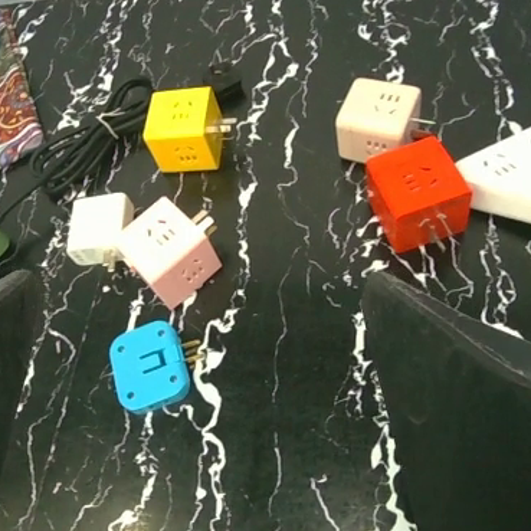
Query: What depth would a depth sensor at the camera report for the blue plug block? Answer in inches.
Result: Approximately 18 inches.
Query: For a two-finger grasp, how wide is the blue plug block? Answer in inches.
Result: Approximately 2 inches.
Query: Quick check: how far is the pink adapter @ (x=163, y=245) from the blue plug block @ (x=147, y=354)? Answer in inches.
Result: Approximately 3 inches.
